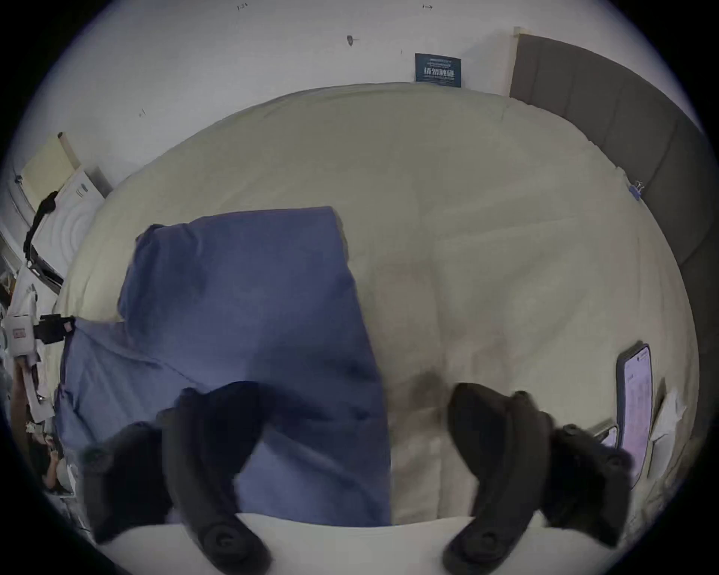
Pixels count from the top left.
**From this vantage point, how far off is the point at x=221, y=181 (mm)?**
209 mm

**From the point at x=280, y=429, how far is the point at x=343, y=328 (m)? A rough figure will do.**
0.09 m

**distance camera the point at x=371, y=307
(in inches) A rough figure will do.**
5 in

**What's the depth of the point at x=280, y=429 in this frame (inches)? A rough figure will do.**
5 in

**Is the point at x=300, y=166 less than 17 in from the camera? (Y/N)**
Y

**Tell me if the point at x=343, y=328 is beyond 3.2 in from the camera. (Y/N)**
Y

